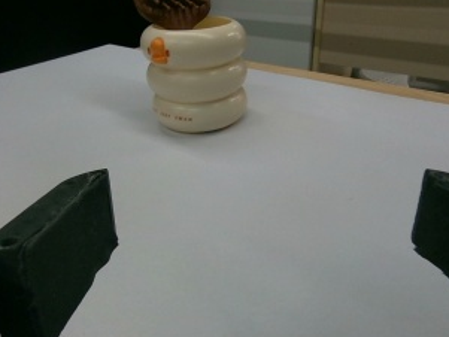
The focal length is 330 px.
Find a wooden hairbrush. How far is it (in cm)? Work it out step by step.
Pixel: (172, 2)
Endpoints: (136, 5), (209, 5)
Apparent span = 209 - 136 = 73 px
Actual span: about 7.1 cm
Distance from the camera = focal length * actual span / apparent span = 330 * 7.1 / 73 = 32.1 cm
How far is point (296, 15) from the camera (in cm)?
145.6
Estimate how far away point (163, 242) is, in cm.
20.8
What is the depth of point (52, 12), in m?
0.931
